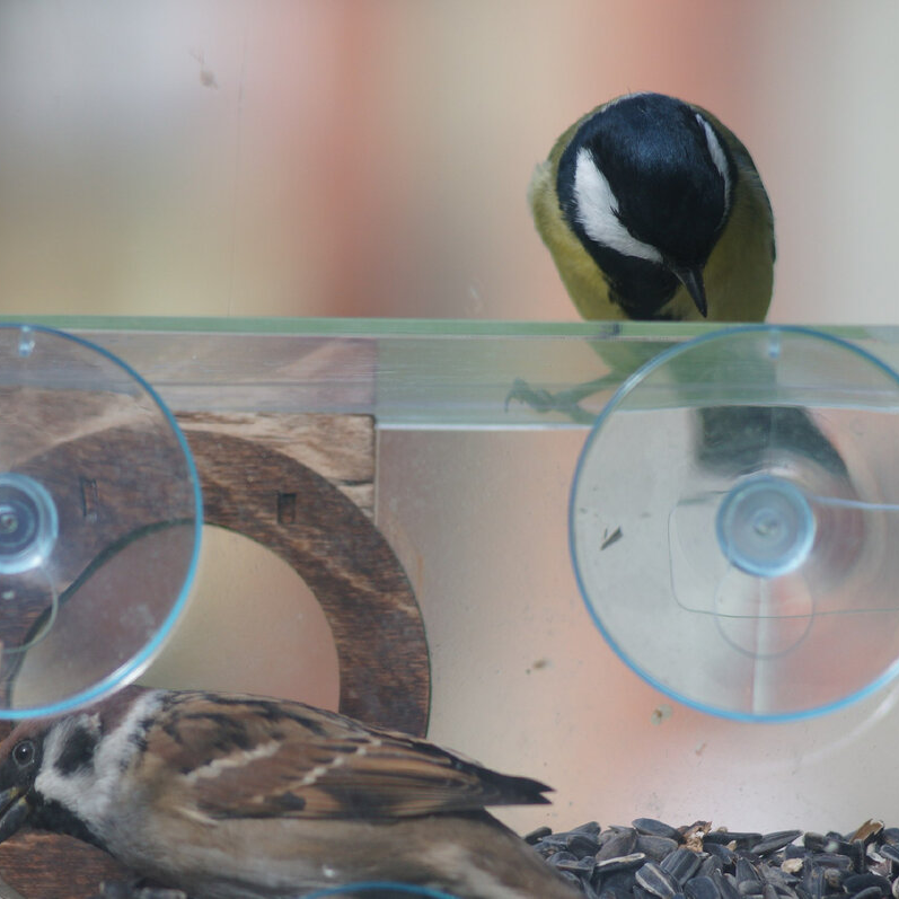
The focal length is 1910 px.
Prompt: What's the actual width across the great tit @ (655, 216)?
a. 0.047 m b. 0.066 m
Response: a

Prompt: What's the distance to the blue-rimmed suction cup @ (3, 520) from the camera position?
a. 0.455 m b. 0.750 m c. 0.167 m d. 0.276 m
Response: d

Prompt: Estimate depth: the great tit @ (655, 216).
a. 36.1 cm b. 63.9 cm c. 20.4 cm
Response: a

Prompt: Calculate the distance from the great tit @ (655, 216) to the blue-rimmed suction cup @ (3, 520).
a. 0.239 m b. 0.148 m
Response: b

